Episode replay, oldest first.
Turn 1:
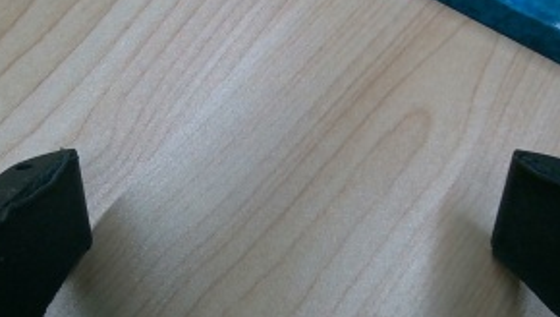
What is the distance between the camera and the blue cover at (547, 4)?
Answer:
The blue cover at (547, 4) sits about 121 millimeters away.
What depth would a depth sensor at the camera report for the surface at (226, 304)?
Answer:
Maybe 90 millimeters.
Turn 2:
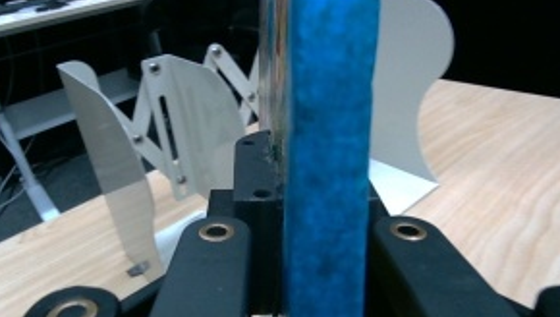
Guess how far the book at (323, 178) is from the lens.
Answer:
I'd estimate 59 millimeters.
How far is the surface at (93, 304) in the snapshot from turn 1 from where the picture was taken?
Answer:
I'd estimate 88 millimeters.
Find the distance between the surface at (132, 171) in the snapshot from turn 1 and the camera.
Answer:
About 102 millimeters.
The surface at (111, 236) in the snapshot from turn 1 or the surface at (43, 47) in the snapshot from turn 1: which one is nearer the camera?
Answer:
Closer: the surface at (111, 236) in the snapshot from turn 1
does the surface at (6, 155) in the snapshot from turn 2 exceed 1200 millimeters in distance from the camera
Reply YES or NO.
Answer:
YES
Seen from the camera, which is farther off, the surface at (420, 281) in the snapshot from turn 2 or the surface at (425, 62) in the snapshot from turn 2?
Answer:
The surface at (425, 62) in the snapshot from turn 2, by depth.
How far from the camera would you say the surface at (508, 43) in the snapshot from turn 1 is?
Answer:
Roughly 124 millimeters from the viewpoint.
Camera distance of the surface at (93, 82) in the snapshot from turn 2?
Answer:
Approximately 304 millimeters.
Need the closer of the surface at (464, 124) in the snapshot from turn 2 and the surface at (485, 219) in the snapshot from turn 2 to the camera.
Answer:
That's the surface at (485, 219) in the snapshot from turn 2.
